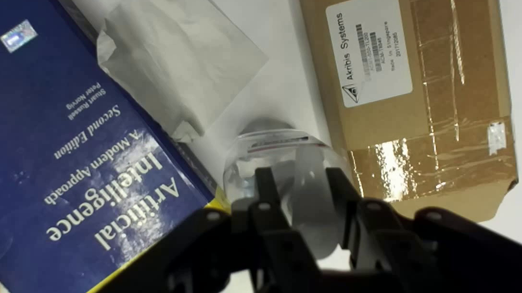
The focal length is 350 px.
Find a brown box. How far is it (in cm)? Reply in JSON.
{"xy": [426, 139], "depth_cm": 28.0}
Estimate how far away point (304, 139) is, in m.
0.231
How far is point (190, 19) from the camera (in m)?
0.300
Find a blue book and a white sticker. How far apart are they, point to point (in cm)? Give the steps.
Blue book: at (62, 183), depth ≈ 27.9 cm
White sticker: at (366, 27), depth ≈ 26.1 cm
Gap across the image ≈ 26.1 cm
Depth gap = 27.9 - 26.1 = 1.8 cm
Total distance = sqrt(gap across the image^2 + depth gap^2) = sqrt(26.1^2 + 1.8^2) = 26.2 cm
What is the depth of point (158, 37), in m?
0.300
